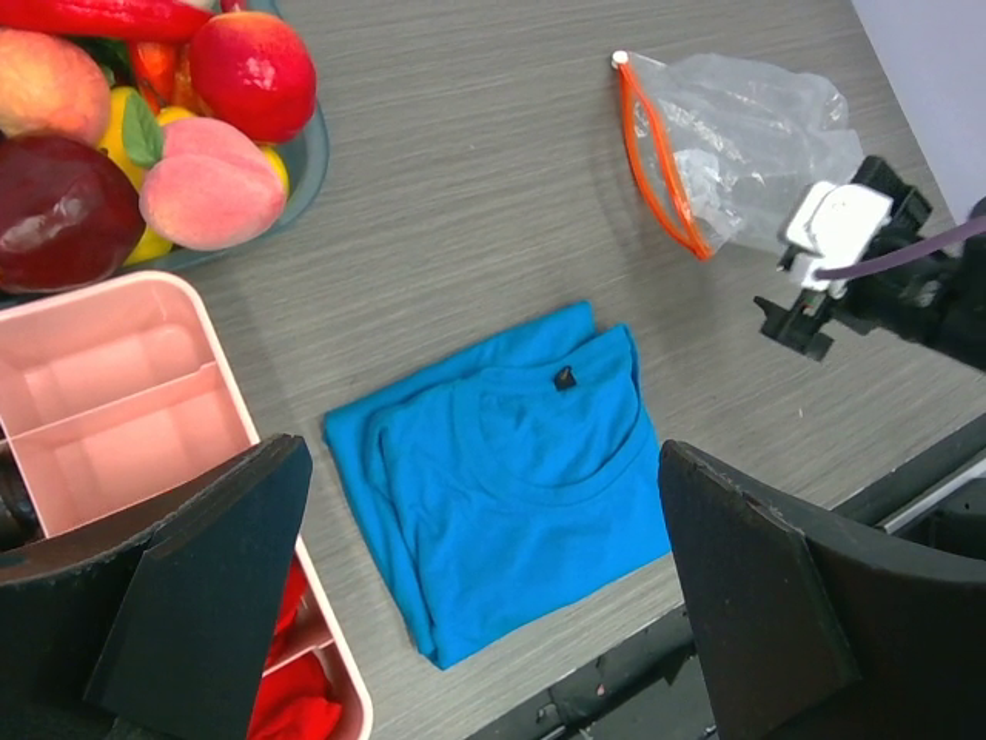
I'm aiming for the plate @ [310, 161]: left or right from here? Left.
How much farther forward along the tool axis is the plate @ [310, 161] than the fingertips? 28.7 cm.
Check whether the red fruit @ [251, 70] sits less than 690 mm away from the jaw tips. Yes.
